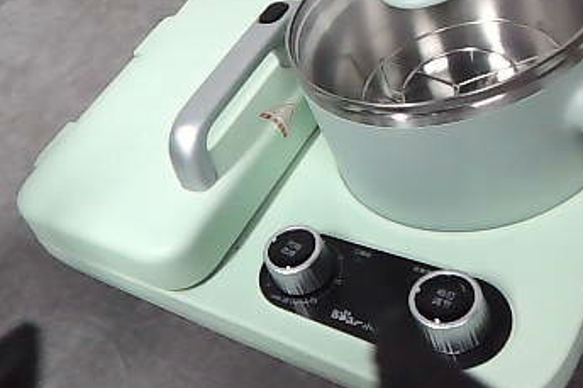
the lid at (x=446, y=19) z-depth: 15.1 inches
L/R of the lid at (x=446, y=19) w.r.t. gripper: right
